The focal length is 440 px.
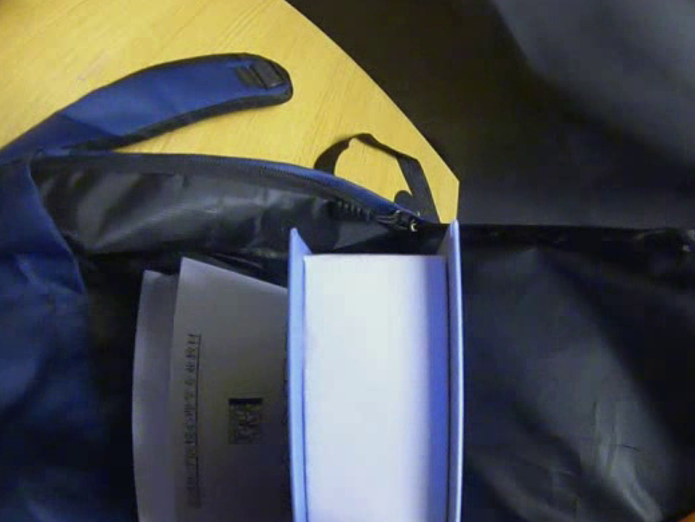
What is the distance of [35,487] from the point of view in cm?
12.1

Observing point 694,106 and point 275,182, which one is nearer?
point 275,182

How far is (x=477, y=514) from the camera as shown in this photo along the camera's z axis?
15.8 centimetres

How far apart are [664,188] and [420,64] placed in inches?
13.48

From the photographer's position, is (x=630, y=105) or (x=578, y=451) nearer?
(x=578, y=451)

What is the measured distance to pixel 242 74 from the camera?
0.948 ft

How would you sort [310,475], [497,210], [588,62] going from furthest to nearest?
[497,210] → [588,62] → [310,475]

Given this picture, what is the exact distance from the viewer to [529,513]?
0.149m

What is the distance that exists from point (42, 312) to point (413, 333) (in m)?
0.155

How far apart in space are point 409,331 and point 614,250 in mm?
122

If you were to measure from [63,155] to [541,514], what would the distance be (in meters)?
0.287

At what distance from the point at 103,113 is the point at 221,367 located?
176mm

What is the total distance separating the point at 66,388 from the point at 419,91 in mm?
458

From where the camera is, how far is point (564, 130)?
0.427 metres

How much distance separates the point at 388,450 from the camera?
0.279ft

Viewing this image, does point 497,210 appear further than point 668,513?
Yes

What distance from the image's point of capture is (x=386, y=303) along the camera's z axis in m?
0.095

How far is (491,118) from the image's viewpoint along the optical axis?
456 mm

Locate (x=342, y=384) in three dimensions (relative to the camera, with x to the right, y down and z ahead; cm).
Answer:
(-0.1, 3.1, 9.0)

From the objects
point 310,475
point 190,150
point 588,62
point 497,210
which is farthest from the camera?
point 497,210

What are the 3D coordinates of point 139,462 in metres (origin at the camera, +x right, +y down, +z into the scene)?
(-0.096, 0.094, 0.152)

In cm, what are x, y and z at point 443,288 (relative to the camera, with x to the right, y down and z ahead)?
(2.2, 0.7, 9.6)

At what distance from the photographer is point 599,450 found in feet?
0.473
